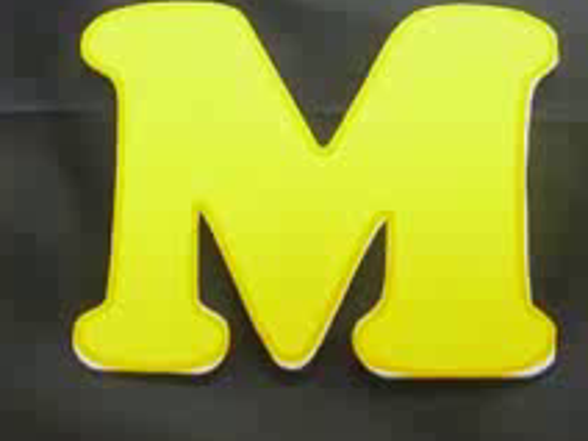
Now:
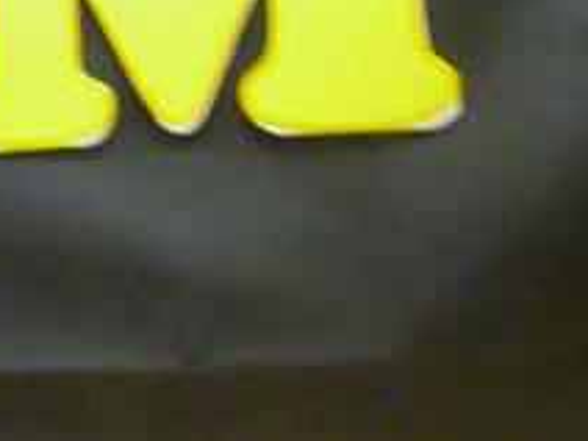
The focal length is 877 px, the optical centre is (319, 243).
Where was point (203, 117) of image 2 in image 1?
[314, 355]
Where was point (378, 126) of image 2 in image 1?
[478, 373]
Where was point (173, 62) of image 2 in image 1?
[289, 300]
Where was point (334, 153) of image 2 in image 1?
[434, 394]
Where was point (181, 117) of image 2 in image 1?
[293, 354]
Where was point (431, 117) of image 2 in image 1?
[527, 367]
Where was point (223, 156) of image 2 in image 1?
[329, 390]
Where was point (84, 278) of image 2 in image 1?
out of view
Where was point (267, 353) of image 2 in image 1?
out of view
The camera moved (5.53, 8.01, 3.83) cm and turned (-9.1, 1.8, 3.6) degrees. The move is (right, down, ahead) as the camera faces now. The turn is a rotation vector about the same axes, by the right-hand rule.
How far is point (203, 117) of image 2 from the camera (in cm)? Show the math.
In image 1: (314, 355)
Lens distortion: too large to triangulate
Estimated depth ~ 54.5 cm
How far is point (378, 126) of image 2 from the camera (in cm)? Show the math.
In image 1: (478, 373)
Lens distortion: too large to triangulate
Estimated depth ~ 55.3 cm
